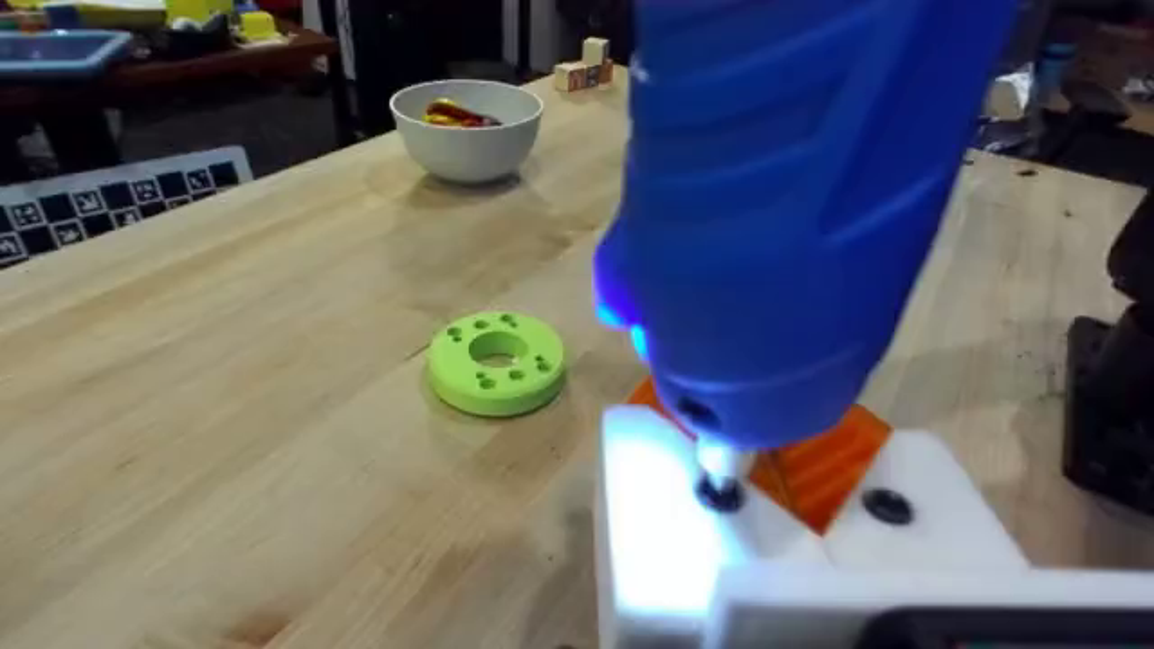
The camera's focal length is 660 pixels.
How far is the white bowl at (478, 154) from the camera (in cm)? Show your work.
True size ≈ 12.9 cm
Edges: (399, 130), (536, 130)
Size in the image = 536 - 399 = 137 px
Depth = focal length * true size / size in the image = 660 * 12.9 / 137 = 62.1 cm
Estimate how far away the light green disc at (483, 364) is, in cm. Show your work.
True size ≈ 8.5 cm
Edges: (428, 364), (563, 364)
Size in the image = 563 - 428 = 135 px
Depth = focal length * true size / size in the image = 660 * 8.5 / 135 = 41.6 cm
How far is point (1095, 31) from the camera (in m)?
1.48
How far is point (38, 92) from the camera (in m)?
1.13
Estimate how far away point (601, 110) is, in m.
0.89
